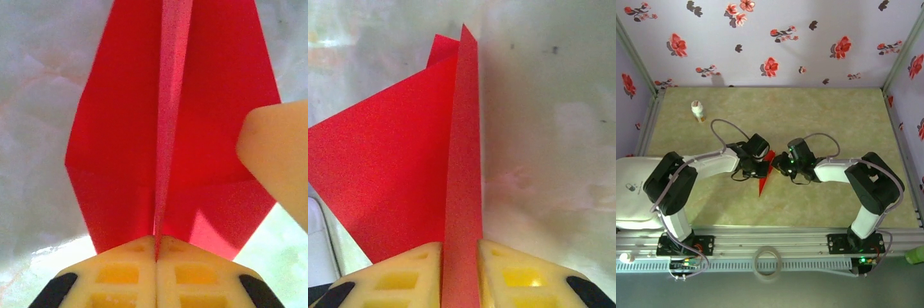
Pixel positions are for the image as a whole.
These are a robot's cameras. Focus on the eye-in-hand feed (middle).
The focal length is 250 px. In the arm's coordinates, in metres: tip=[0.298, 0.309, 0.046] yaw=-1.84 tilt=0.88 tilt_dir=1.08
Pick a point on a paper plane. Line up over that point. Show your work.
Paper plane: pixel (389, 167)
Where the gripper would land: (512, 222)
Gap right in the image ~ -0.028 m
Gap up in the image ~ 0.030 m
Image right, in the arm's axes = (cos(yaw), sin(yaw)) = (cos(-1.84), sin(-1.84)) = (-0.266, -0.964)
Image up, in the arm's axes = (-sin(yaw), cos(yaw)) = (0.964, -0.266)
Move = gap right * image right + gap up * image up = -0.028 * (-0.266, -0.964) + 0.030 * (0.964, -0.266) = (0.036, 0.019) m
Goal = tip + move = (0.298, 0.309) + (0.036, 0.019) = (0.334, 0.328) m
Length of the move = sqrt(0.036**2 + 0.019**2) = 0.041 m
Lined up already (within 0.02 m)? 0.041 >= 0.02, so no
